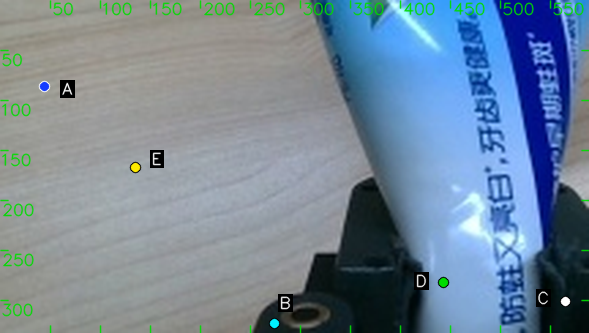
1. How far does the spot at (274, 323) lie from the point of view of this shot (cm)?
7.2
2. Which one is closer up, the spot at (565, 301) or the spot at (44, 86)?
spot at (565, 301)
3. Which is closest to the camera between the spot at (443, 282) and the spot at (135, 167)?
spot at (443, 282)
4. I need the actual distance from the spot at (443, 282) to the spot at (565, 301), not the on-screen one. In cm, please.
1.7
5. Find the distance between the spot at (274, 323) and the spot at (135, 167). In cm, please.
16.0
